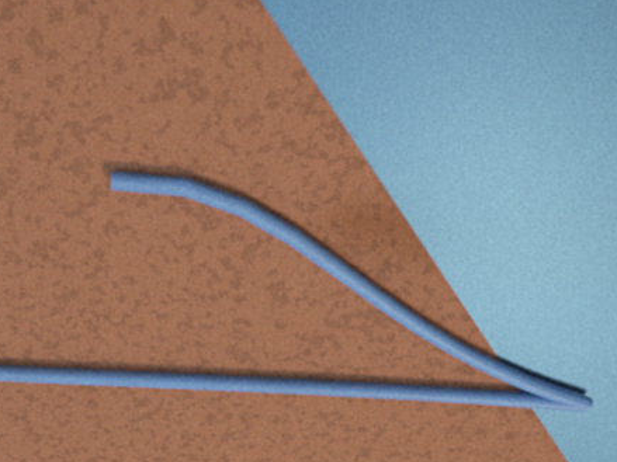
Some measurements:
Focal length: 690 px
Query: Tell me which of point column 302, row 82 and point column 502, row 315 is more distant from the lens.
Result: Looks like point column 502, row 315.
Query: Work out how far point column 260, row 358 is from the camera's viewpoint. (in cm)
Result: Approximately 22.8 cm.
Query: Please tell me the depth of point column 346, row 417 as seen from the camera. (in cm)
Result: 24.6 cm from the camera.
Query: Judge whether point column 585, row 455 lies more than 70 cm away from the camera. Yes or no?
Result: no
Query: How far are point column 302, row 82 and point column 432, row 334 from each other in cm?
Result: 9.2 cm
